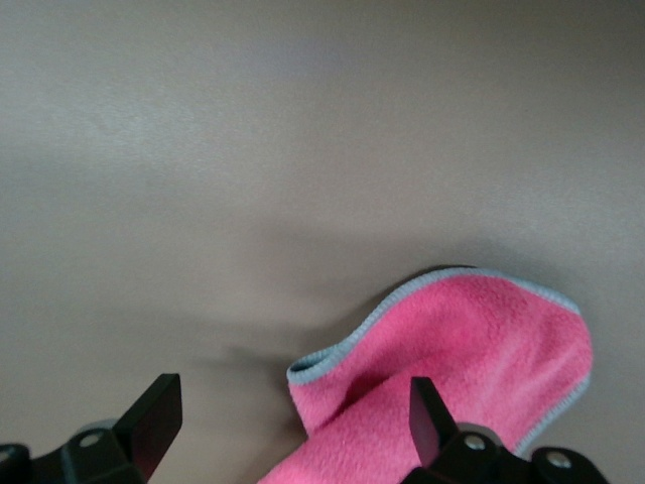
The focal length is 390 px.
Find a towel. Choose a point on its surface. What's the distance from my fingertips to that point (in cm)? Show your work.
Where the fingertips would meet: at (299, 385), depth ≈ 16.4 cm
Towel: at (500, 342), depth ≈ 18.0 cm
Forward = object depth - fingertip depth = 18.0 - 16.4 = 1.6 cm
Right of the fingertips ≈ 9.2 cm
Down from the fingertips ≈ -1.4 cm
Distance = sqrt(forward^2 + right^2 + down^2) = sqrt(1.6^2 + 9.2^2 + (-1.4)^2) = 9.4 cm
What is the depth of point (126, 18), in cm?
17.6
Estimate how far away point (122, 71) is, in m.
0.179
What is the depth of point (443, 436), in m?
0.113
